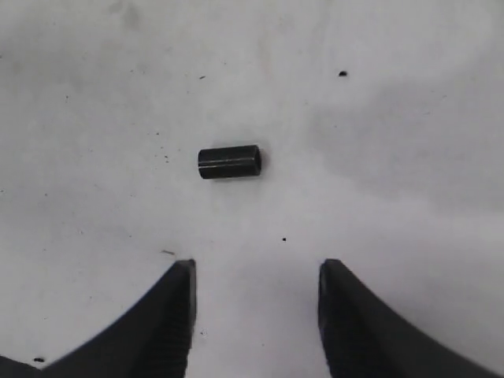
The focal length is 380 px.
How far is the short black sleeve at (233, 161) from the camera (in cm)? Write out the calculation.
Physical size ≈ 3.8 cm
Opposite edges: (197, 164), (261, 160)
Size in the image = √((261 - 197)² + (164 - 160)²) = 64 px
Distance = focal length · physical size / size in the image = 380 · 3.8 / 64 = 22.6 cm
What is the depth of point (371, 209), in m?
0.226
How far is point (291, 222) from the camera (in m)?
0.234
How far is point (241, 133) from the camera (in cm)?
23.5
